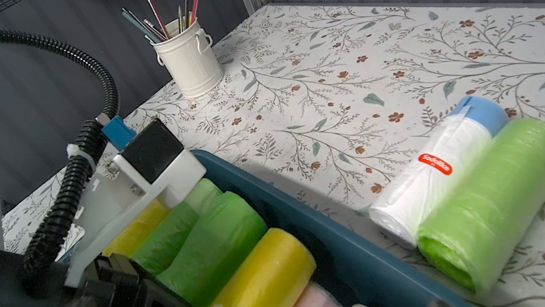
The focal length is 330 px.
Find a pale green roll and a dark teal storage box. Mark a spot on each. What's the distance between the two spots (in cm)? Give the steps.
Pale green roll: pixel (471, 233), depth ≈ 22.6 cm
Dark teal storage box: pixel (360, 272), depth ≈ 23.6 cm
Offset across the image ≈ 7.9 cm
Depth offset = 23.6 - 22.6 = 1.0 cm
Distance = sqrt(offset across the image^2 + depth offset^2) = sqrt(7.9^2 + 1.0^2) = 8.0 cm
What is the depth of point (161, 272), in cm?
26.9
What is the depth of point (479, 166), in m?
0.260
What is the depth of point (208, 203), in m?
0.297
